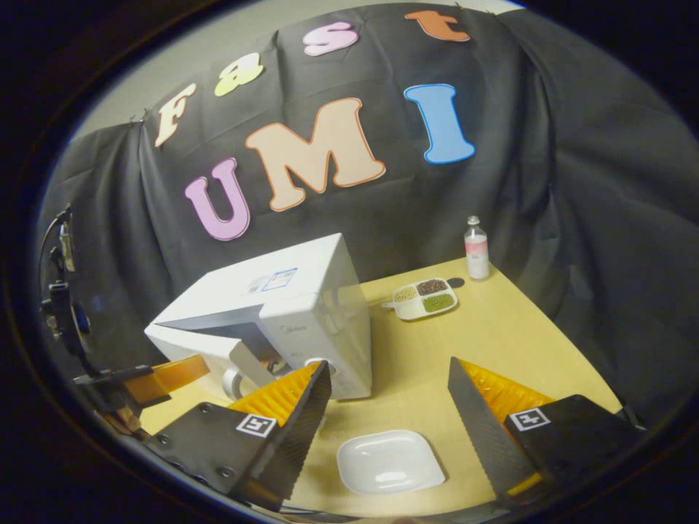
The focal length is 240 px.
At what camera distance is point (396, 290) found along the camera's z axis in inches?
24.84

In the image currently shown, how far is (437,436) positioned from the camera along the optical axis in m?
0.222

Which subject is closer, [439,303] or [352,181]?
[439,303]

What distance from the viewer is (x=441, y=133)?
0.521 metres

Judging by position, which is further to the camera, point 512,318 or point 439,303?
point 439,303

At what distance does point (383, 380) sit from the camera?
0.370 meters

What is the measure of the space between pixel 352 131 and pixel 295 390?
0.658 m

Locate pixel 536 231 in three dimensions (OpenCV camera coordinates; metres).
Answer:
(0.642, -0.128, 0.607)

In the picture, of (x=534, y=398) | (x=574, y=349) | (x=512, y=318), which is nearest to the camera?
(x=534, y=398)

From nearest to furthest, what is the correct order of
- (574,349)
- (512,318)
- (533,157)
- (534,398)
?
1. (534,398)
2. (574,349)
3. (512,318)
4. (533,157)

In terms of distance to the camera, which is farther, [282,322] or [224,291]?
[224,291]

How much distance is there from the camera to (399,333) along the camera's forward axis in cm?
47.9

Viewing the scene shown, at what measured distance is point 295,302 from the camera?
0.264 metres

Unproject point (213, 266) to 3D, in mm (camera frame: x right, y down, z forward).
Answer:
(-547, 17, 815)

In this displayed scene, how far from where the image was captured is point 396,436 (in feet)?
0.802

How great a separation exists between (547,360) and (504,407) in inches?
13.27

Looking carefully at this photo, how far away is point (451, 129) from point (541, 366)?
686mm

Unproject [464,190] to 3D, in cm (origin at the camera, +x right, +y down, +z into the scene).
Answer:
(32.7, -24.3, 59.0)

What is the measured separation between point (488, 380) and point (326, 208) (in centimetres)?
63.8

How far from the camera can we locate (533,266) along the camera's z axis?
2.134 feet

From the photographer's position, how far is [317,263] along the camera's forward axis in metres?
0.368

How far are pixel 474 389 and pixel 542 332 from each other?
0.380 meters

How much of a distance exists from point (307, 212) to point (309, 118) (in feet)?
1.068
